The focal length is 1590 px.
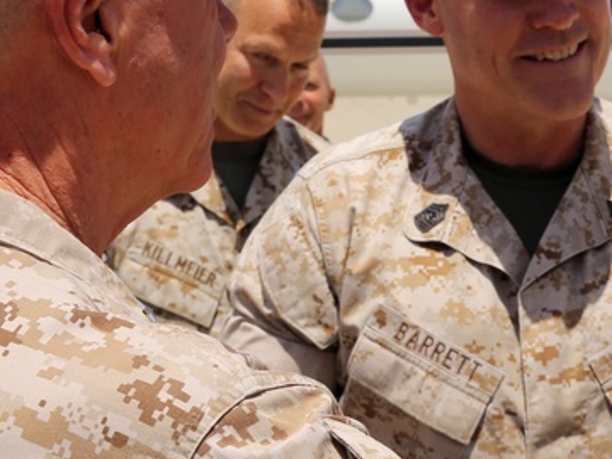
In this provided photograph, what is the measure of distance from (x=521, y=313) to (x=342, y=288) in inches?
13.9

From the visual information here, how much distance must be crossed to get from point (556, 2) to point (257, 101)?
1.15 meters

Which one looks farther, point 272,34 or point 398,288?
point 272,34

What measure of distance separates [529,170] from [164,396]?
202cm

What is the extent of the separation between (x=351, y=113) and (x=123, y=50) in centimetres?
3194

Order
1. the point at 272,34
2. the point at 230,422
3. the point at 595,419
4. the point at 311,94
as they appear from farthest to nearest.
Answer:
the point at 311,94 > the point at 272,34 > the point at 595,419 > the point at 230,422

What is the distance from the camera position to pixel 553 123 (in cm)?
319

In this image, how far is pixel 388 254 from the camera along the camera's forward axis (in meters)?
3.12

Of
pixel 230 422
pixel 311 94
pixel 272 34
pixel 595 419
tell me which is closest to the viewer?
pixel 230 422

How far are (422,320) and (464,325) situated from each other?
0.27ft

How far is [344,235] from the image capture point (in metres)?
3.16

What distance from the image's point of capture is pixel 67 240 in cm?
159

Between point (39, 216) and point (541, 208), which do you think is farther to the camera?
point (541, 208)

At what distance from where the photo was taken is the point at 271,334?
3146 millimetres

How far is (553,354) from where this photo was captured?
3.00 m

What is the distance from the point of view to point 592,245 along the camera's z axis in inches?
121

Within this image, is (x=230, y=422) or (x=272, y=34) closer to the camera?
(x=230, y=422)

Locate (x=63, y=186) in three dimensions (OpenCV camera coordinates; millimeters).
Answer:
(-244, -43, 1625)

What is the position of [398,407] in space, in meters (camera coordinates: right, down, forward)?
(0.18, 0.34, 3.03)

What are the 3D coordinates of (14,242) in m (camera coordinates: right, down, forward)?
(-0.28, 0.01, 1.56)

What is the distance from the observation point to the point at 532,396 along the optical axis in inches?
117

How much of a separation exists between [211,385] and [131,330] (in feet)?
0.37

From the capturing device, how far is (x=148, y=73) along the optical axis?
5.35 feet
